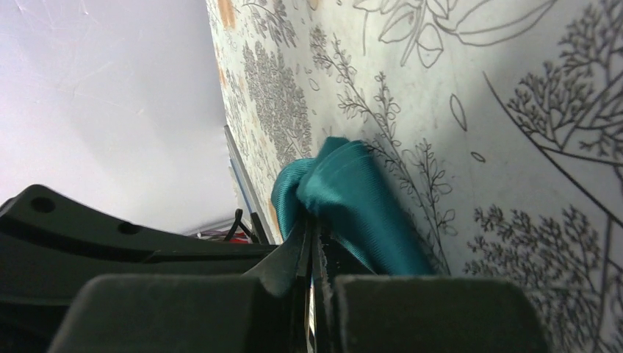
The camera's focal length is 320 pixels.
measured depth of the spot at pixel (601, 154): 0.05 meters
the spot at pixel (105, 137)/the spot at pixel (23, 198) closer to camera: the spot at pixel (23, 198)
camera-to-spot at pixel (61, 301) distance: 0.11 meters
viewer distance to the spot at pixel (240, 64): 0.30 meters
depth to the spot at pixel (531, 263): 0.07 meters
point-to-point distance the spot at pixel (105, 137)–the spot at pixel (240, 64): 0.36 meters
estimated depth of the spot at pixel (447, 89): 0.07 meters
